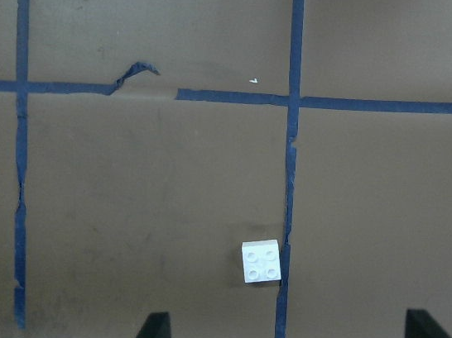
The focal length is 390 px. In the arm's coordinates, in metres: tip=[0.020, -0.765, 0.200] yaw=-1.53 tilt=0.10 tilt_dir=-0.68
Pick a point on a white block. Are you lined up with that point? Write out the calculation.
White block: pixel (260, 254)
Where the gripper would land: (257, 238)
Error right in the picture ≈ 0.001 m
Error up in the picture ≈ -0.012 m
Picture right, in the arm's axes = (cos(yaw), sin(yaw)) = (cos(-1.53), sin(-1.53)) = (0.041, -0.999)
Picture up, in the arm's axes = (-sin(yaw), cos(yaw)) = (0.999, 0.041)
Move = error right × picture right + error up × picture up = 0.001 × (0.041, -0.999) + (-0.012) × (0.999, 0.041) = (-0.012, -0.001) m
Goal = tip + move = (0.020, -0.765) + (-0.012, -0.001) = (0.008, -0.766) m
Length of the move = √((-0.012)² + (-0.001)²) = 0.012 m
Lined up (within 0.02 m)? 0.012 < 0.02, so yes
